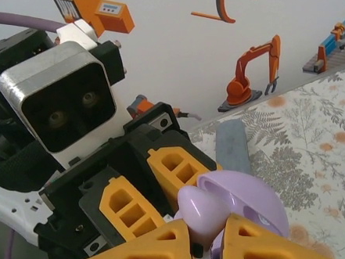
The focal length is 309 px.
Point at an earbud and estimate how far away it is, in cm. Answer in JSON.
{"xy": [212, 205], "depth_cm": 8.6}
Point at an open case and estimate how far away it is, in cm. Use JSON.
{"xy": [255, 205], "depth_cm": 12.1}
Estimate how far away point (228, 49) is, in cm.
71.4
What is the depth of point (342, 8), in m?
0.744
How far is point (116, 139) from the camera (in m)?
0.187
